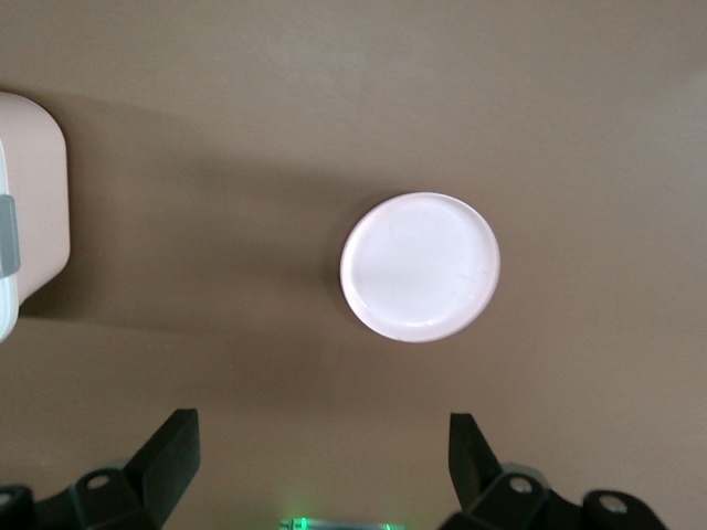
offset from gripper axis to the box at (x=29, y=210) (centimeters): 28.0 left, 8.5 up
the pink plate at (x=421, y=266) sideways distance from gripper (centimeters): 9.2 right
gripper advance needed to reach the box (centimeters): 22.9
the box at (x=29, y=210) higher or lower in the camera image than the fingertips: higher
